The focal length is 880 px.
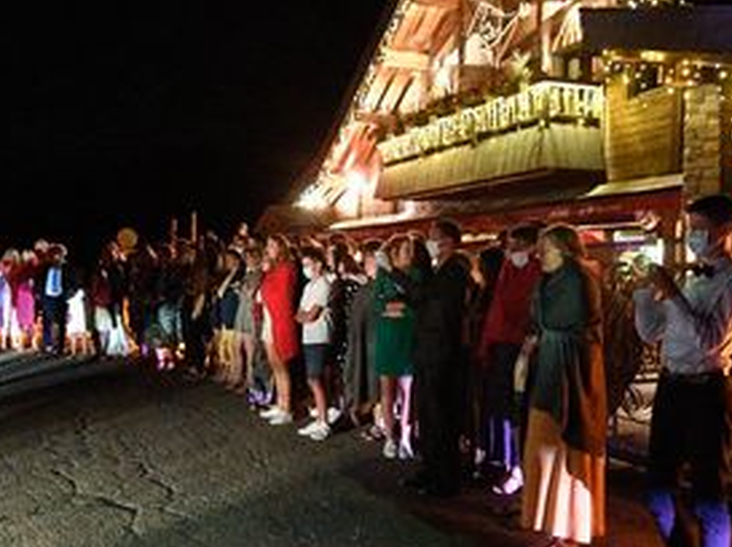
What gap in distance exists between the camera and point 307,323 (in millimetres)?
9851

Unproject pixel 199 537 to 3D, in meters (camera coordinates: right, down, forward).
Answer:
(-1.17, 1.85, 6.05)

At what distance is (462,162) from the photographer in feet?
52.0

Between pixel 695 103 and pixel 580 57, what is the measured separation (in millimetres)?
2361

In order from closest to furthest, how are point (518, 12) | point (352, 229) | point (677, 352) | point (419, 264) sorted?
point (677, 352) → point (419, 264) → point (518, 12) → point (352, 229)

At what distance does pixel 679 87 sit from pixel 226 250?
22.1ft

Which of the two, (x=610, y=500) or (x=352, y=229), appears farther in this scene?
(x=352, y=229)

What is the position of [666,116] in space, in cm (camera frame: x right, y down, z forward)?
(363, -189, 1086)

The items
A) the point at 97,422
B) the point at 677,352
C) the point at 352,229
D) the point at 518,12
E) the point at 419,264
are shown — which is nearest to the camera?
the point at 677,352

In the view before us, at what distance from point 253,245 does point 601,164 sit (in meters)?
5.02

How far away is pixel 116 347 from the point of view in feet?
58.1

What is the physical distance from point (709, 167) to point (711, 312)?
591cm

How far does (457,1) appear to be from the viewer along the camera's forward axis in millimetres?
16319

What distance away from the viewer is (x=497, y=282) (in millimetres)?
7271

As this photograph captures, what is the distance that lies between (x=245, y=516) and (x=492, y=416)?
7.68 feet

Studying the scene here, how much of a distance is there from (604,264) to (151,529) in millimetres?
6460

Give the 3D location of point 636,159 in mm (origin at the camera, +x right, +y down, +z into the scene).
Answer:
(3444, -1444, 11389)

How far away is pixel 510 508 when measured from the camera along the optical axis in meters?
6.66

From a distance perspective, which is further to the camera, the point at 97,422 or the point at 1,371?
the point at 1,371

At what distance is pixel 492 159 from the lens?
1468cm

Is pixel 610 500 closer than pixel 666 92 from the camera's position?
Yes

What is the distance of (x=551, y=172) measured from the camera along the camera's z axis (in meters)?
13.0

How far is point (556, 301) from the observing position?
5540 mm
